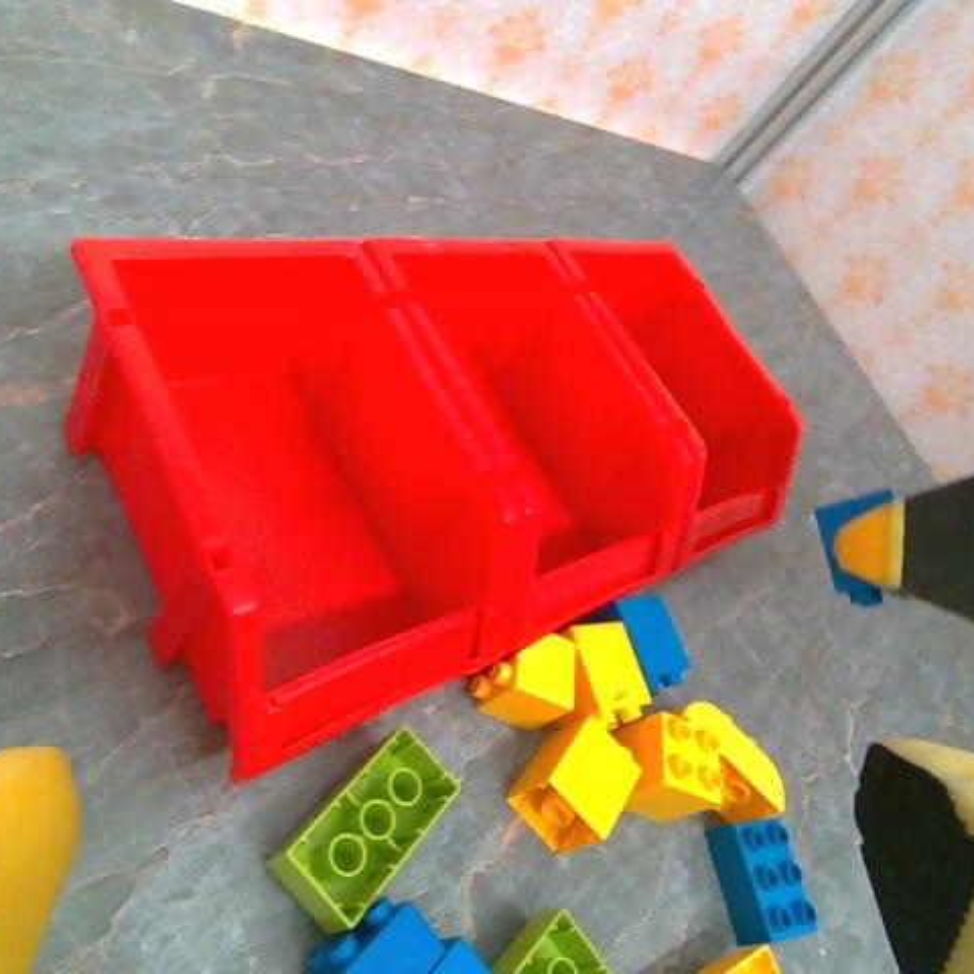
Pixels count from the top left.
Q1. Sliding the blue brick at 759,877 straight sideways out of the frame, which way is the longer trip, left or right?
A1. Left.

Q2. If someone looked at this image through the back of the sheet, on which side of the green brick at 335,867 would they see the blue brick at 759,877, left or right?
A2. Left.

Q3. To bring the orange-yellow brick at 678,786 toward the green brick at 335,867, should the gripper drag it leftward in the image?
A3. Yes.

